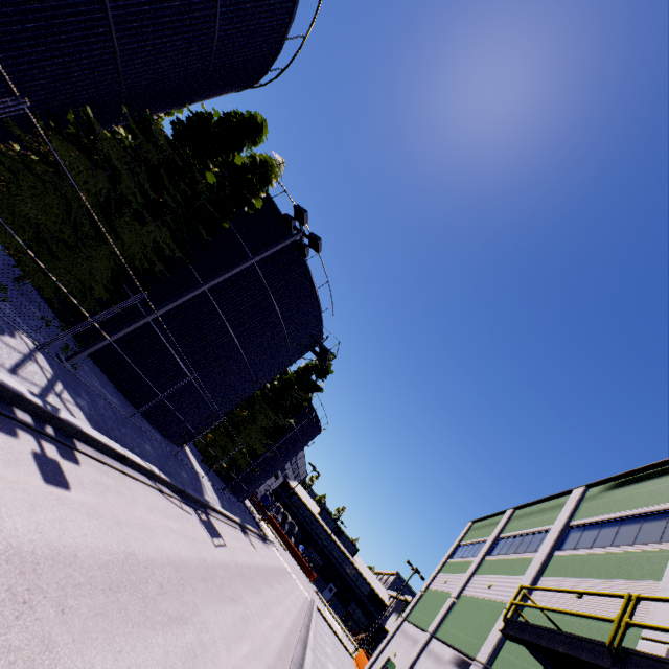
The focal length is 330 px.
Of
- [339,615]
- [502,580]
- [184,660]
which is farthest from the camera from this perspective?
[339,615]

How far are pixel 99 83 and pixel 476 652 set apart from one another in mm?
26085

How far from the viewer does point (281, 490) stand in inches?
2825

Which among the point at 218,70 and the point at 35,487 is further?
the point at 218,70

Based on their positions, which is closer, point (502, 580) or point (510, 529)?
point (502, 580)

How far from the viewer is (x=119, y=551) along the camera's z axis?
610 centimetres

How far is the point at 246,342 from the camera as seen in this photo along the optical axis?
65.3 ft

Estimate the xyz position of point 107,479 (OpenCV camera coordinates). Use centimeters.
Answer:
(-534, 340, 786)

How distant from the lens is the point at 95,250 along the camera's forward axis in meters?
12.4

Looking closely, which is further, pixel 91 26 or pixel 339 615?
pixel 339 615

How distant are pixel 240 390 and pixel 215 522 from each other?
7.85 metres

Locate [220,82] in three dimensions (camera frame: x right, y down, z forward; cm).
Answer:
(-445, -982, 1301)

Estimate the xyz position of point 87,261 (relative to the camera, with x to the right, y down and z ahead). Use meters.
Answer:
(-9.08, -2.67, 12.28)

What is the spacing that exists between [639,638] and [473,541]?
2004 centimetres

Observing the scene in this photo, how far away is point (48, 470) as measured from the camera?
5.78m

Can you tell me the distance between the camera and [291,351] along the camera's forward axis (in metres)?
23.6

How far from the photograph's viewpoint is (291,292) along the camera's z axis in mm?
20766

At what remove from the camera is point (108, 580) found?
5.18 metres

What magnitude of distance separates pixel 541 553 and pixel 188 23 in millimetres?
25266

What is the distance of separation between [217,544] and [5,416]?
10.8m

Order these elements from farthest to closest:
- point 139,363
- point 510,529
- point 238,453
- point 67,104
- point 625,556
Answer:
point 238,453, point 510,529, point 139,363, point 625,556, point 67,104

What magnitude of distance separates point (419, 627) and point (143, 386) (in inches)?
922

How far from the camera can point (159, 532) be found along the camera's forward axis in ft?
28.1
